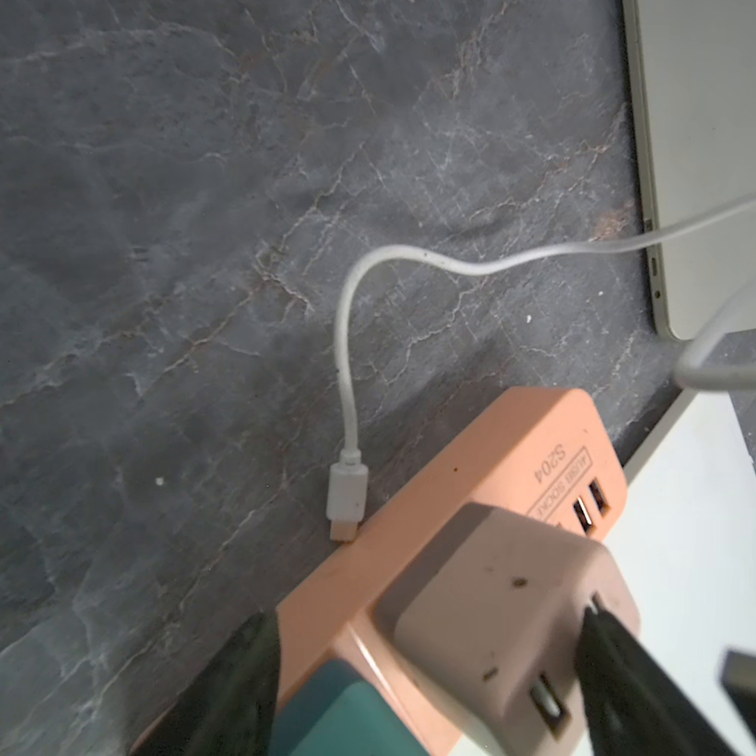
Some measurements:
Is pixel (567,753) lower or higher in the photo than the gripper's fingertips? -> lower
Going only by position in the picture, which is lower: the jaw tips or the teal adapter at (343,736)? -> the teal adapter at (343,736)
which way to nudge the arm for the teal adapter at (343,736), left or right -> left
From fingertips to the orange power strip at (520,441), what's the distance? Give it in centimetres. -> 6.9 centimetres
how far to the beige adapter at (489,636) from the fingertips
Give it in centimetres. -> 1.3 centimetres
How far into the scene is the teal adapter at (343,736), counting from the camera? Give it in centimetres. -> 9.6 centimetres
